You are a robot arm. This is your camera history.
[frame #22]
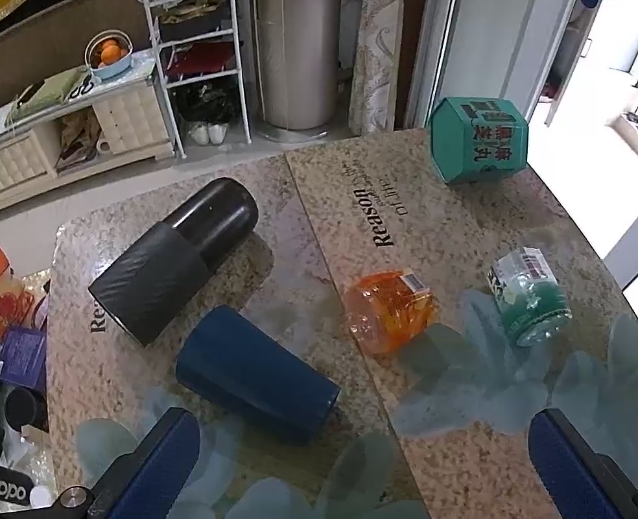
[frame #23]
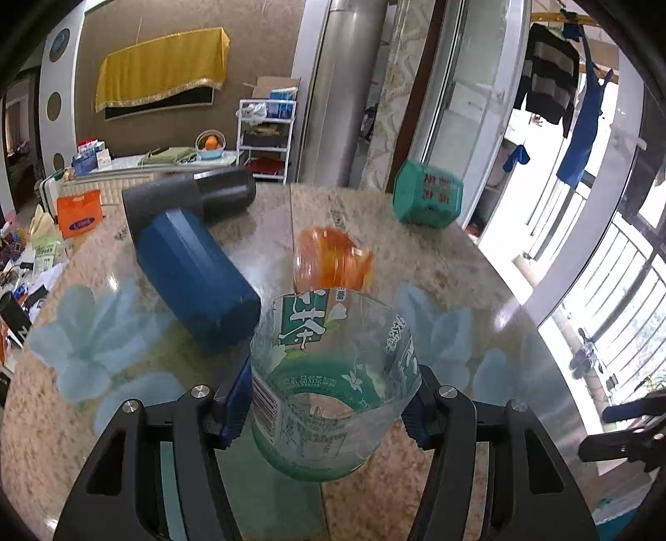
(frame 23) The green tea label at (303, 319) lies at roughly 11 cm from the camera.
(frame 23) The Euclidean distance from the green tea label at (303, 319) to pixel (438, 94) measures 149 cm.
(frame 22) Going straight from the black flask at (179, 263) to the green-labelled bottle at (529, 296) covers 31 cm.
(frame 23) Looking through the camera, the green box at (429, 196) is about 35 cm away.
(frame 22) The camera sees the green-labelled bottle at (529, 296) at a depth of 31 cm.
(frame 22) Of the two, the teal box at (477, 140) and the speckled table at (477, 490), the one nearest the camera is the speckled table.
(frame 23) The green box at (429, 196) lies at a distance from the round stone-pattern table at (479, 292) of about 16 cm.
